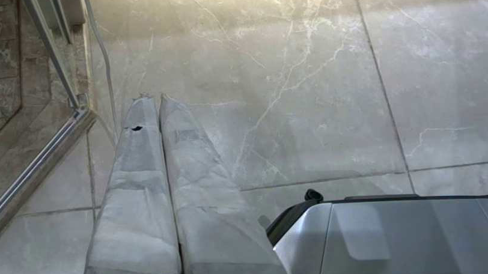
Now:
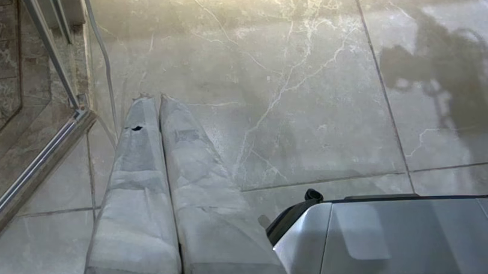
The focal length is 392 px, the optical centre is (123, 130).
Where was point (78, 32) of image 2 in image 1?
[78, 31]
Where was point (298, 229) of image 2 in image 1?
[298, 229]
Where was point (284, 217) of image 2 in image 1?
[284, 218]
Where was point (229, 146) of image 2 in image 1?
[229, 146]
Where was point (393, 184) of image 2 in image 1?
[393, 184]
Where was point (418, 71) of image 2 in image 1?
[417, 70]
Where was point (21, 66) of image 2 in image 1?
[21, 66]
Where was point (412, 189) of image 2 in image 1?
[412, 189]
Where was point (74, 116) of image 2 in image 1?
[74, 115]
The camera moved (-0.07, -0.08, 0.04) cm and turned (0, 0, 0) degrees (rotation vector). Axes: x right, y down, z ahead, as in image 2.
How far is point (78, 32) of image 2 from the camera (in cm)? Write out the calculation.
Match in image 1: (78, 31)
Lens distortion: small
Without the rotation = (78, 31) rotated by (0, 0, 0) degrees = (78, 31)
Parallax in y = 31 - 32 = -1 px, too small to triangulate
Depth by eye ≈ 74.8 cm
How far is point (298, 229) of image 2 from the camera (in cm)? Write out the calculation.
Match in image 1: (298, 229)
Lens distortion: small
Without the rotation = (298, 229) rotated by (0, 0, 0) degrees = (298, 229)
Parallax in x = 298 - 298 = 0 px, too small to triangulate
Depth by eye ≈ 45.5 cm
